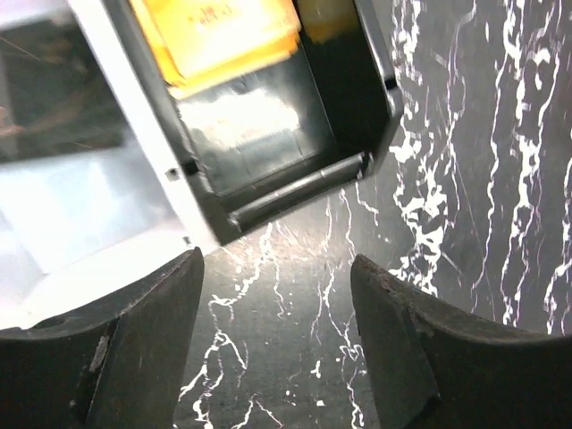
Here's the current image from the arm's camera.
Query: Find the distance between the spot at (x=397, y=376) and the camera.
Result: About 3.6 inches.
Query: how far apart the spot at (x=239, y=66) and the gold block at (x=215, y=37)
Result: About 0.9 inches.
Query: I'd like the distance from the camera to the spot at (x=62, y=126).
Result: About 8.5 inches.
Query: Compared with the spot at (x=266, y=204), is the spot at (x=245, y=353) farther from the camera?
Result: Yes.
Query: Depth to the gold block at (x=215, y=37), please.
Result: About 8.5 inches.
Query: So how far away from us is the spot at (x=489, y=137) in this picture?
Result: About 11.7 inches.
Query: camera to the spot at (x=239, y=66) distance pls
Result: About 8.9 inches.
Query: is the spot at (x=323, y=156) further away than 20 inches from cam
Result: No.
